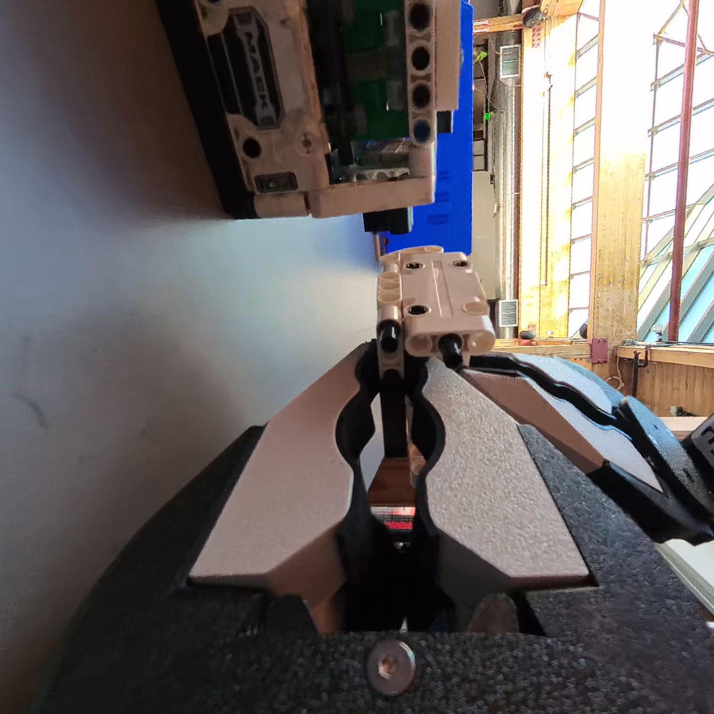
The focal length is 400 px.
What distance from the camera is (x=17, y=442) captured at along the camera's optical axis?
0.066 meters

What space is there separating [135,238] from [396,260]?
0.077m

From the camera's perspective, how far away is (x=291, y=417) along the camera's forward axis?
0.099 m

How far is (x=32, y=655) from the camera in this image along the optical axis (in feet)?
0.211

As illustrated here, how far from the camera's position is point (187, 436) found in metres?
0.106

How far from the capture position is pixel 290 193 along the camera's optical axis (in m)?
0.127

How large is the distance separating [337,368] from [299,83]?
0.075 metres

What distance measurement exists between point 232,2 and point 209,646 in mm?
133

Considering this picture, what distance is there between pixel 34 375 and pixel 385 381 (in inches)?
3.00

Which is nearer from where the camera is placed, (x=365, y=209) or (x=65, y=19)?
(x=65, y=19)

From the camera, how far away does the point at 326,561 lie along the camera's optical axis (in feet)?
0.218

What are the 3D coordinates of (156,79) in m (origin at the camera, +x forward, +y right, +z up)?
(0.105, -0.045, 0.064)

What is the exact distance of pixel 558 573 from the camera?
58mm

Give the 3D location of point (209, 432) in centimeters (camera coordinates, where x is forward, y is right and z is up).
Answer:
(11.5, -4.0, -2.2)

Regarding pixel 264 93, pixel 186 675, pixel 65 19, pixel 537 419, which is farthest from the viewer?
pixel 537 419

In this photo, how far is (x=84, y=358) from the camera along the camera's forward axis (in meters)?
0.079

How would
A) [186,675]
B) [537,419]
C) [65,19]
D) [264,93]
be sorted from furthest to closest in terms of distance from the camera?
[537,419] > [264,93] > [65,19] > [186,675]

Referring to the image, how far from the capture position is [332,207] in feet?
0.419

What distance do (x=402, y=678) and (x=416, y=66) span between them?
13.8 cm

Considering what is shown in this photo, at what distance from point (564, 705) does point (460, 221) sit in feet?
1.581

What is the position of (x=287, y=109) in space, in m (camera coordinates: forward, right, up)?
(0.115, -0.017, 0.065)
